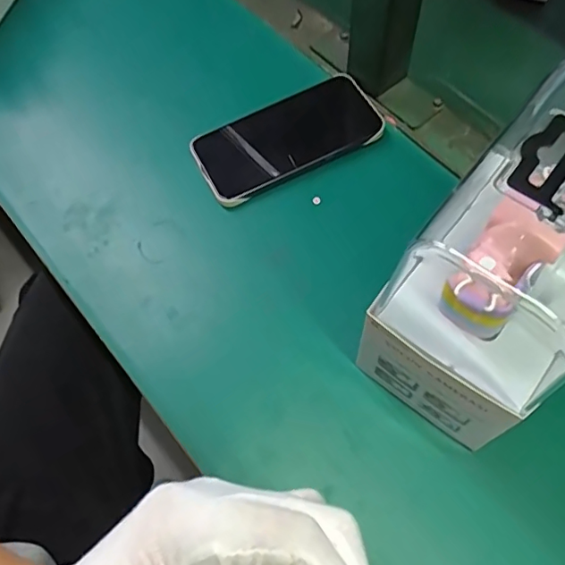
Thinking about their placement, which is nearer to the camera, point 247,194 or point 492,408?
point 492,408

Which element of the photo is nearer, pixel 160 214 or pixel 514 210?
pixel 514 210

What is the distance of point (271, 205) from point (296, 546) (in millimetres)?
332

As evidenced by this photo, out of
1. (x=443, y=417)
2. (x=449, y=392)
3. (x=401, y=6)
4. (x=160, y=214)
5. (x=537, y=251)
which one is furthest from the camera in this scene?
(x=160, y=214)

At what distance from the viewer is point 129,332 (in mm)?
416

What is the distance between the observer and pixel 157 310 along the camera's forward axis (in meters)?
0.422

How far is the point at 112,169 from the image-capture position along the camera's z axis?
470 millimetres

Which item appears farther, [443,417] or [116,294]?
[116,294]

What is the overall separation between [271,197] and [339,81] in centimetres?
12.8

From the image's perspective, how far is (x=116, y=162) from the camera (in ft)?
1.553

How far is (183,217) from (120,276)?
71 millimetres

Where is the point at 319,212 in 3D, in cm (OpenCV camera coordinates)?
(3.2, -6.0, 46.5)

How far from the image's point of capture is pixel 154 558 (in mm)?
161

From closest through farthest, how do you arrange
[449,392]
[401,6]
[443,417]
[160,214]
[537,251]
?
[537,251], [449,392], [443,417], [401,6], [160,214]

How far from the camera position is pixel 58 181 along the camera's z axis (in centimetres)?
46.8

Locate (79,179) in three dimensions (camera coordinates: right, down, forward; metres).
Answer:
(-0.175, -0.089, 0.467)

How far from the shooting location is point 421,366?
11.94 inches

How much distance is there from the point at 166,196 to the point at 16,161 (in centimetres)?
14.4

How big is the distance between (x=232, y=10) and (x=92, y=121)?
0.669 feet

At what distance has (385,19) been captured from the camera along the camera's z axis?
413 mm

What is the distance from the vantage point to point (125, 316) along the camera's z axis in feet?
1.366

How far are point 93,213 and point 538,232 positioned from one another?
1.118 ft

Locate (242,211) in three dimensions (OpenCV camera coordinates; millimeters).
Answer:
(-33, -59, 450)
